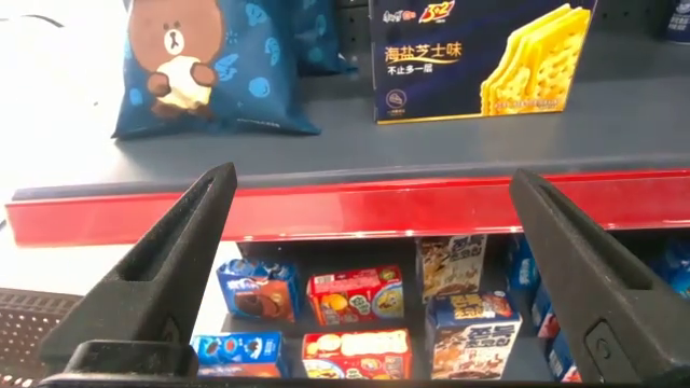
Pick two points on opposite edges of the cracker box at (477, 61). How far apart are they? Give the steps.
Actual span ≈ 16.4 cm
Edges: (372, 61), (578, 61)
Span in pixels = 578 - 372 = 206 px
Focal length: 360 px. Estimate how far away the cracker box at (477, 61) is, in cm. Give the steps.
Depth = focal length × actual span / span in pixels = 360 × 16.4 / 206 = 28.7 cm
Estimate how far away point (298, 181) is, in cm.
27.0
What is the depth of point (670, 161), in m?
0.25
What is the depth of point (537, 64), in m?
0.28
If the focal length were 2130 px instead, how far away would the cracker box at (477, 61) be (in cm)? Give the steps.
Depth = focal length × actual span / span in pixels = 2130 × 16.4 / 206 = 169.6 cm
